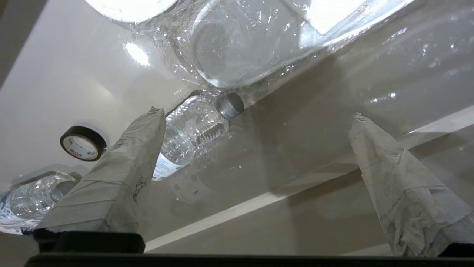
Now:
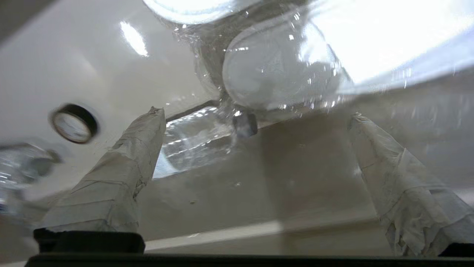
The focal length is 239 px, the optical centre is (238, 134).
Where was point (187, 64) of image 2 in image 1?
[160, 61]
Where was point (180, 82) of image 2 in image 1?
[160, 80]
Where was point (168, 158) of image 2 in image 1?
[169, 155]
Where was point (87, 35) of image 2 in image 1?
[65, 58]
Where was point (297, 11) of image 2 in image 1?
out of view
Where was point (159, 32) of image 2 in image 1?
[125, 36]
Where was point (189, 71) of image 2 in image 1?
[165, 67]
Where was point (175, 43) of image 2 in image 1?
[143, 43]
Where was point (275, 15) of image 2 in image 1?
out of view
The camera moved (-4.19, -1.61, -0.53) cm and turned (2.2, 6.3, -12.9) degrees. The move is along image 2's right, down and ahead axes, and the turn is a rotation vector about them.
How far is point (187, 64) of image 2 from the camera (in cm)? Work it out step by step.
In image 1: (160, 61)
Lens distortion: small
With the camera's turn undone = (160, 61) rotated by (-2.2, -6.3, 12.9) degrees = (149, 49)
Shift in x = 149 − 187 = -38 px
Pixels from centre = 149 − 238 = -89 px
Depth = (focal length × move right − pixels from centre × move ahead) ÷ shift = (239 × (-4.19) − (-89) × (-0.53)) ÷ (-38) = (-1001.41 − 47.17) ÷ (-38) = -1048.58 ÷ (-38) = 27.6 cm
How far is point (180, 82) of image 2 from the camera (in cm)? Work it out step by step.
In image 1: (160, 80)
Lens distortion: small
With the camera's turn undone = (160, 80) rotated by (-2.2, -6.3, 12.9) degrees = (145, 68)
Shift in x = 145 − 180 = -35 px
Pixels from centre = 145 − 238 = -93 px
Depth = (focal length × move right − pixels from centre × move ahead) ÷ shift = (239 × (-4.19) − (-93) × (-0.53)) ÷ (-35) = (-1001.41 − 49.29) ÷ (-35) = -1050.7 ÷ (-35) = 30.0 cm
